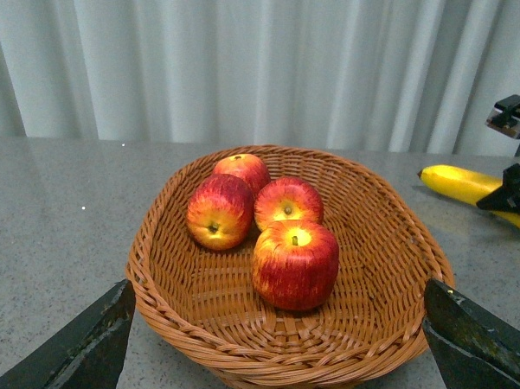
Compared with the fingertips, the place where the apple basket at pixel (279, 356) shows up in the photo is lower.
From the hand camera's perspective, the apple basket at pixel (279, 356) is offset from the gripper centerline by 8.5 cm down.
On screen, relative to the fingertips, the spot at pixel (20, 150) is higher.
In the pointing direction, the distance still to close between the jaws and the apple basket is 4.0 cm.
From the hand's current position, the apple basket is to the right.
